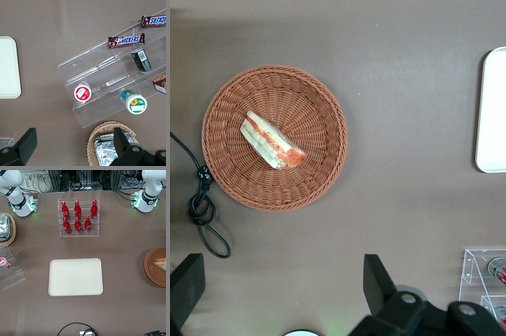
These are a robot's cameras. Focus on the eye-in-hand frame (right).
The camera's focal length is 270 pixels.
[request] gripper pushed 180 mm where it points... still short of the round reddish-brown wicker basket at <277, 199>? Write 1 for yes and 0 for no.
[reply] 1
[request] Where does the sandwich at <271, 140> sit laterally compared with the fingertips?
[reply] left by 50 mm
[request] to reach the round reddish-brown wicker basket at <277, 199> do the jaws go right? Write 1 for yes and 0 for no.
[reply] 0
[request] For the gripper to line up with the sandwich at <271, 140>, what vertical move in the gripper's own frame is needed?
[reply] up by 53 mm
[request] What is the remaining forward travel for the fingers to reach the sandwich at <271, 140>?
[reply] around 343 mm
